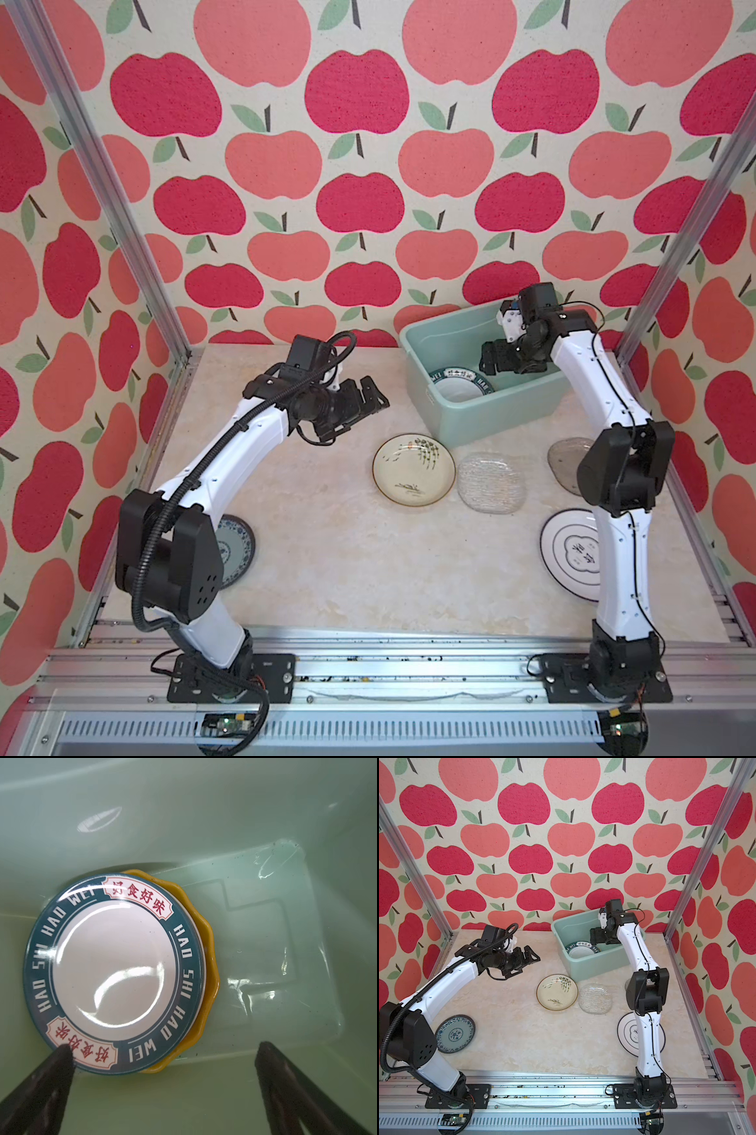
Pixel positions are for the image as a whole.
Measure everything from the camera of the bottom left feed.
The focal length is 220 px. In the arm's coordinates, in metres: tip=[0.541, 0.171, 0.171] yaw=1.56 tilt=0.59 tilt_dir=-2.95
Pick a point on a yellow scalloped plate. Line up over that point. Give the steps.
Yellow scalloped plate: pixel (208, 980)
Spot straight below the gripper: (177, 1001)
Gap right in the image ≈ 0.030 m
Gap up in the image ≈ 0.017 m
Image right, in the arm's axes = (cos(yaw), sin(yaw)) = (cos(1.56), sin(1.56)) = (0.011, 1.000)
Image up, in the arm's axes = (-sin(yaw), cos(yaw)) = (-1.000, 0.011)
Move = gap right × image right + gap up × image up = 0.030 × (0.011, 1.000) + 0.017 × (-1.000, 0.011) = (-0.017, 0.030) m
Goal = tip + move = (0.541, 0.171) + (-0.017, 0.030) = (0.524, 0.201) m
Length of the move = √((-0.017)² + 0.030²) = 0.034 m
Already lined up (within 0.02 m)? 0.034 ≥ 0.02, so no
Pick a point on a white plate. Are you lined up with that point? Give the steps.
White plate: pixel (125, 973)
Spot straight below the gripper: (177, 1001)
Gap right in the image ≈ -0.052 m
Gap up in the image ≈ 0.023 m
Image right, in the arm's axes = (cos(yaw), sin(yaw)) = (cos(1.56), sin(1.56)) = (0.011, 1.000)
Image up, in the arm's axes = (-sin(yaw), cos(yaw)) = (-1.000, 0.011)
Move = gap right × image right + gap up × image up = -0.052 × (0.011, 1.000) + 0.023 × (-1.000, 0.011) = (-0.024, -0.052) m
Goal = tip + move = (0.541, 0.171) + (-0.024, -0.052) = (0.517, 0.119) m
Length of the move = √((-0.024)² + (-0.052)²) = 0.057 m
Lined up (within 0.02 m)? 0.057 ≥ 0.02, so no
